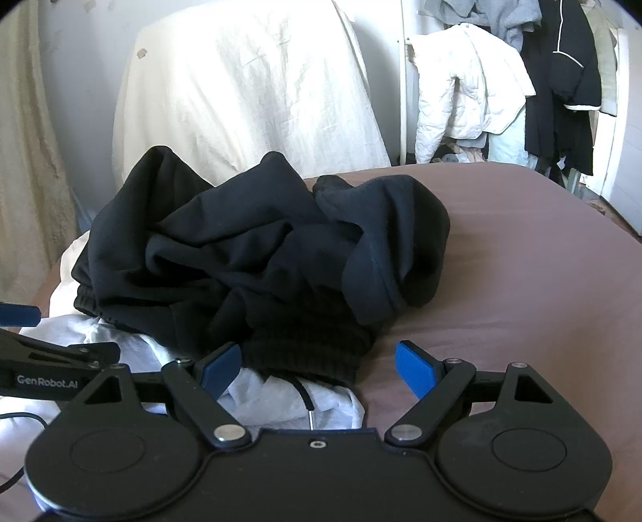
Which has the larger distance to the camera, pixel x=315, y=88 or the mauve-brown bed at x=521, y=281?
pixel x=315, y=88
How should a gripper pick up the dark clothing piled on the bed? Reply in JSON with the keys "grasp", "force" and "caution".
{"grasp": "pinch a raised fold near the top of the pile", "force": "gentle but firm", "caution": "lift slowly so the pale fabric underneath isn't dragged along"}
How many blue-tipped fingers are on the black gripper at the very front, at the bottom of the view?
Two
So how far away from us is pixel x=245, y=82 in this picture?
75.6 centimeters
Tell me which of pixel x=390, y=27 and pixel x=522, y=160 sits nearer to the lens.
pixel x=390, y=27
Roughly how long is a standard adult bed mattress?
About 2 metres
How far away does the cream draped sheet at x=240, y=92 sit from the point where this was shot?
74.3 centimeters
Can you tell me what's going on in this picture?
A black gripper reaches toward a rumpled pile of black and pale clothing on a brownish bed, with a draped pale cover and hanging clothes in the background.
